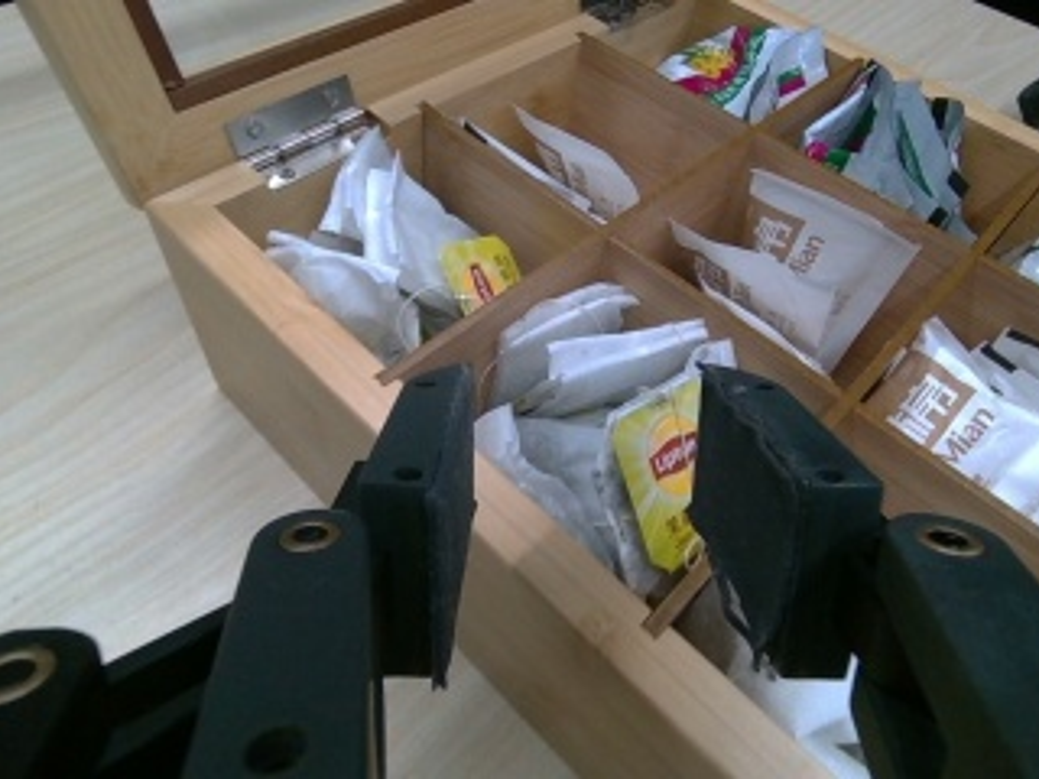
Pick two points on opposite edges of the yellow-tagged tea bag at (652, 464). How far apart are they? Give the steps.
Physical size ≈ 3.3 cm
Endpoints: (650, 562), (654, 390)
Size in pixels = sqrt((654 - 650)^2 + (562 - 390)^2) = 172 px
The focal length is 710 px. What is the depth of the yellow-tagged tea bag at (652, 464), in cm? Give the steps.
Distance from the camera = focal length * physical size / size in pixels = 710 * 3.3 / 172 = 13.6 cm
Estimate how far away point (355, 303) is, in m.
0.161
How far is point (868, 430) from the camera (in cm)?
15.2
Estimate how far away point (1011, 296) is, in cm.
18.2
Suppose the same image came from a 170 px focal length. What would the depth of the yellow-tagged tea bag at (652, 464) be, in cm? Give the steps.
Distance from the camera = focal length * physical size / size in pixels = 170 * 3.3 / 172 = 3.3 cm
